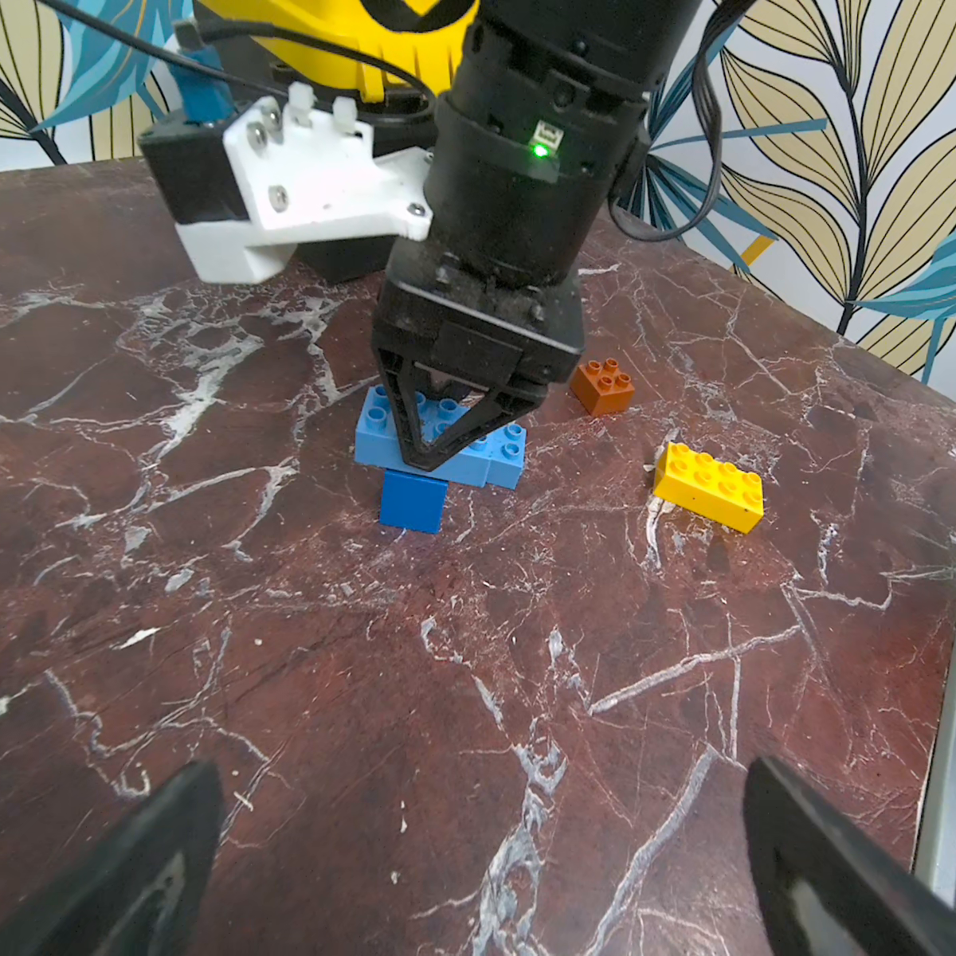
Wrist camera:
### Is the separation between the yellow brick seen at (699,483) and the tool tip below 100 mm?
Nope

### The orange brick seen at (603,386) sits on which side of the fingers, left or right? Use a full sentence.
The side of the gripper that the orange brick seen at (603,386) is on is the right.

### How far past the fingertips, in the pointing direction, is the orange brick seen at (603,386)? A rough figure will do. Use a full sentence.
Along the tool axis, the orange brick seen at (603,386) sits beyond the tool tip by 12 in.

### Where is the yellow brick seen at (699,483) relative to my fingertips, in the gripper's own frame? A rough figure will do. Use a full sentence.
In the end effector's own frame, reaching the yellow brick seen at (699,483) takes a move of 5 in right, 3 in down and 9 in forward.

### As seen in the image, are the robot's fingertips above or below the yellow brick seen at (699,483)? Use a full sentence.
In the image, the robot's fingertips are below the yellow brick seen at (699,483).

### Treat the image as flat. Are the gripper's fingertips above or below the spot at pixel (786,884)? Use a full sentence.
The gripper's fingertips appear above the spot at pixel (786,884) in the image.

